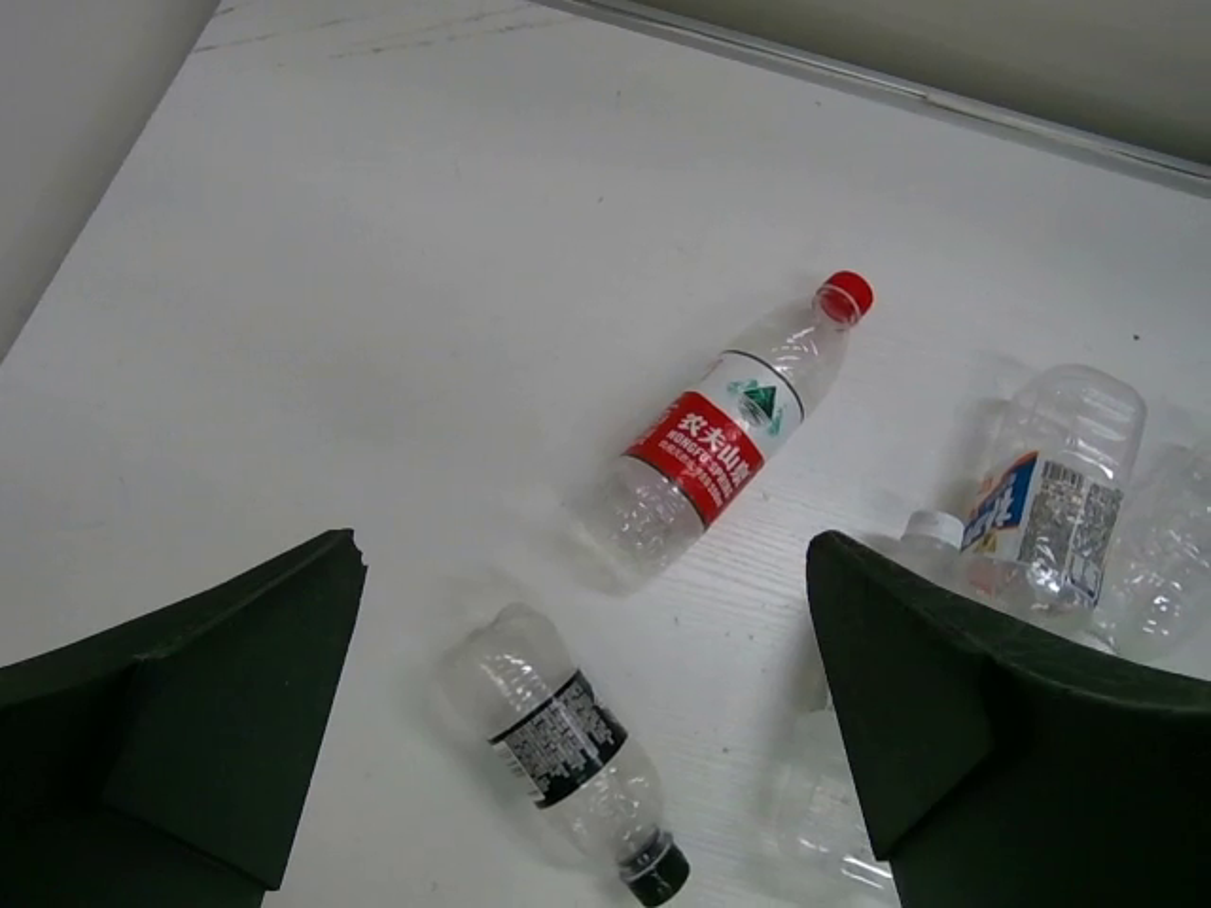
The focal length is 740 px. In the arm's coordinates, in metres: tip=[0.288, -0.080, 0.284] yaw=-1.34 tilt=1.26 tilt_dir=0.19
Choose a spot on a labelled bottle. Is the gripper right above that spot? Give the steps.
Labelled bottle: at (1049, 500)
Spot straight below the gripper: (548, 663)
Error right in the picture ≈ 0.269 m
Error up in the picture ≈ 0.085 m
Picture right, in the arm's axes = (cos(yaw), sin(yaw)) = (cos(-1.34), sin(-1.34)) = (0.229, -0.973)
Picture up, in the arm's axes = (-sin(yaw), cos(yaw)) = (0.973, 0.229)
Move = error right × picture right + error up × picture up = 0.269 × (0.229, -0.973) + 0.085 × (0.973, 0.229) = (0.144, -0.242) m
Goal = tip + move = (0.288, -0.080) + (0.144, -0.242) = (0.432, -0.322) m
Distance to move = √(0.144² + (-0.242)²) = 0.282 m
Lined up (within 0.02 m)? 0.282 ≥ 0.02, so no
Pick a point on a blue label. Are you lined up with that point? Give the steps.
Blue label: at (1003, 509)
Spot straight below the gripper: (548, 663)
Error right in the picture ≈ 0.251 m
Error up in the picture ≈ 0.083 m
Picture right, in the arm's axes = (cos(yaw), sin(yaw)) = (cos(-1.34), sin(-1.34)) = (0.229, -0.973)
Picture up, in the arm's axes = (-sin(yaw), cos(yaw)) = (0.973, 0.229)
Move = error right × picture right + error up × picture up = 0.251 × (0.229, -0.973) + 0.083 × (0.973, 0.229) = (0.138, -0.225) m
Goal = tip + move = (0.288, -0.080) + (0.138, -0.225) = (0.426, -0.305) m
Distance to move = √(0.138² + (-0.225)²) = 0.264 m
Lined up (within 0.02 m)? 0.264 ≥ 0.02, so no
